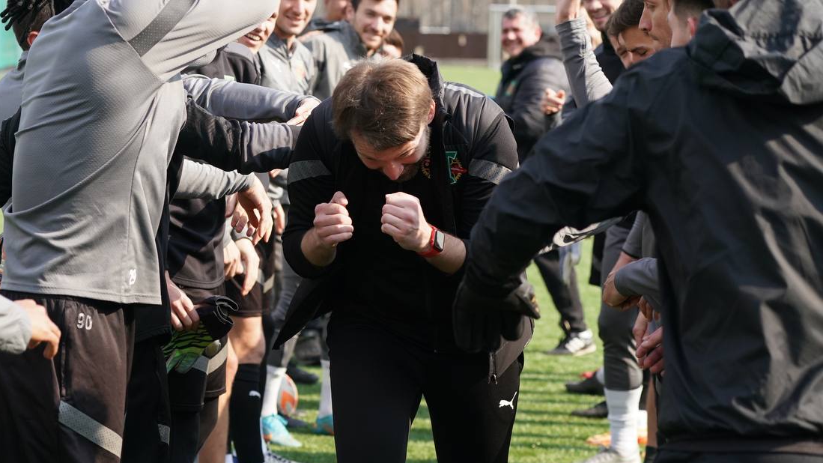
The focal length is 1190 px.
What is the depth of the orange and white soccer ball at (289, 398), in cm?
750.0
